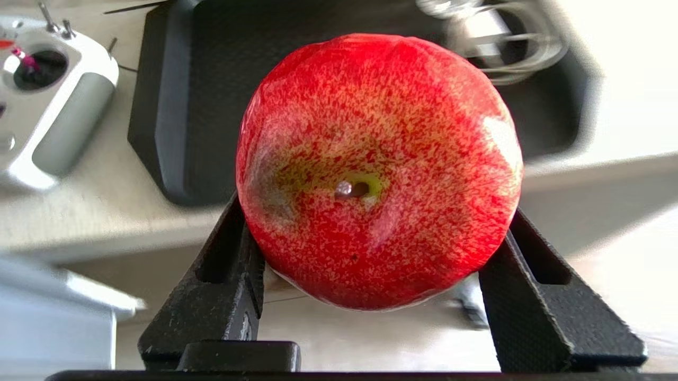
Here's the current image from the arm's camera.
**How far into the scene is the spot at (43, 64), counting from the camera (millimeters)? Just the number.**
336

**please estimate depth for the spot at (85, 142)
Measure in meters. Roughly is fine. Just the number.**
0.35

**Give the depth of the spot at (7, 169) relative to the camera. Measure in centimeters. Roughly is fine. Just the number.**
29

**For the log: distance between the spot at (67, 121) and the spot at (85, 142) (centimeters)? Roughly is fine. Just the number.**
4

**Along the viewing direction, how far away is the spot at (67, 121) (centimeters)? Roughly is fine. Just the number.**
32

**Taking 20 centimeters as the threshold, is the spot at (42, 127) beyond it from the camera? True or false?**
True

